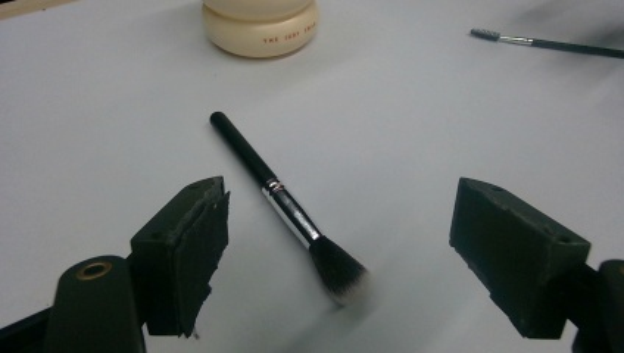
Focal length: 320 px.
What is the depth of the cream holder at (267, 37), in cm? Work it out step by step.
Real size ≈ 9.1 cm
Edges: (205, 28), (315, 28)
Size in pixels = 315 − 205 = 110 px
Depth = focal length × real size ÷ size in pixels = 320 × 9.1 ÷ 110 = 26.5 cm
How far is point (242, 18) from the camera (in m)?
0.239
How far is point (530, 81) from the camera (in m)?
0.267
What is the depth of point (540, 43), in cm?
30.3
